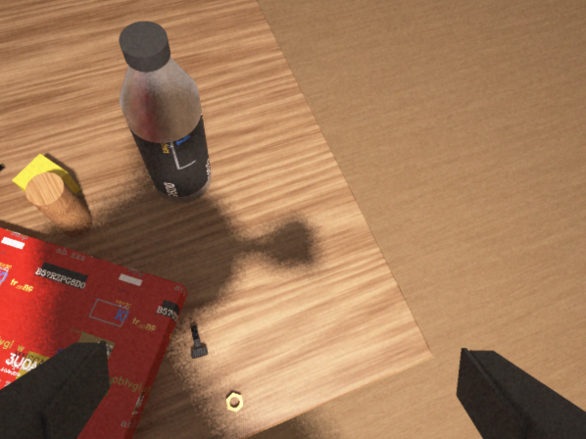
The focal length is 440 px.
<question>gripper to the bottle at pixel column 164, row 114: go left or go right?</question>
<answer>left</answer>
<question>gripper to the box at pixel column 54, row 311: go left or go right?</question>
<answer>left</answer>
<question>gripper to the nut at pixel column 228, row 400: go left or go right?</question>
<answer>left</answer>
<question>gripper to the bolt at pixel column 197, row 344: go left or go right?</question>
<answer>left</answer>
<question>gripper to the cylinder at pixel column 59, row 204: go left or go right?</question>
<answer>left</answer>
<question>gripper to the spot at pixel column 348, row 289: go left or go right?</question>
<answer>right</answer>
